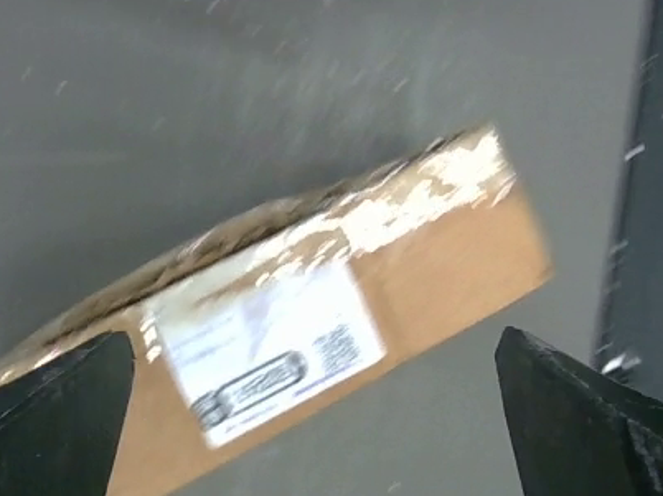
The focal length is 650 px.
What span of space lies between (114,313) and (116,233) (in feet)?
0.270

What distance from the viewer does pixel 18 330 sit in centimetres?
29.9

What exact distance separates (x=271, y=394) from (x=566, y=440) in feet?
0.507

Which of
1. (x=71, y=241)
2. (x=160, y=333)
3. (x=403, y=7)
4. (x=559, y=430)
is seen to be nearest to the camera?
(x=559, y=430)

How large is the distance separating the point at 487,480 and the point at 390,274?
15.6 cm

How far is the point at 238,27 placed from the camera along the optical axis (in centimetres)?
32.4

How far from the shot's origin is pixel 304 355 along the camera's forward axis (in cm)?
25.1

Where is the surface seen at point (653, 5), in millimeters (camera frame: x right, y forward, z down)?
(181, 371, -136)

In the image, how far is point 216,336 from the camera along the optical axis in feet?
0.798

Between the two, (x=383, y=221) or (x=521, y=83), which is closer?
(x=383, y=221)

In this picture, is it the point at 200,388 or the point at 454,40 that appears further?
the point at 454,40

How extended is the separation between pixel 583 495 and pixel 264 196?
24.3 centimetres

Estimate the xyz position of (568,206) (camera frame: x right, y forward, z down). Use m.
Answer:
(0.129, 0.358, -0.022)

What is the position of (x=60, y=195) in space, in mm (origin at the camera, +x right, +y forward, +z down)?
(-130, 305, -25)

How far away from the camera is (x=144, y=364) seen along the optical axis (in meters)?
0.237

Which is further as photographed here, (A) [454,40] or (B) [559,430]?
(A) [454,40]

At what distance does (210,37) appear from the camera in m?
0.321

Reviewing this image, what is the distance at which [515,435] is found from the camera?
13.7cm

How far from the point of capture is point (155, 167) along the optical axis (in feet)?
1.030

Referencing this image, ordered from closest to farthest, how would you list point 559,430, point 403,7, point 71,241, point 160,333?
point 559,430 < point 160,333 < point 71,241 < point 403,7

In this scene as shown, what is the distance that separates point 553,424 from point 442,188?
0.157 m

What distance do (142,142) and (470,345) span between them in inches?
7.82

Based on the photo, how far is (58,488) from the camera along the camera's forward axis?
0.107 m
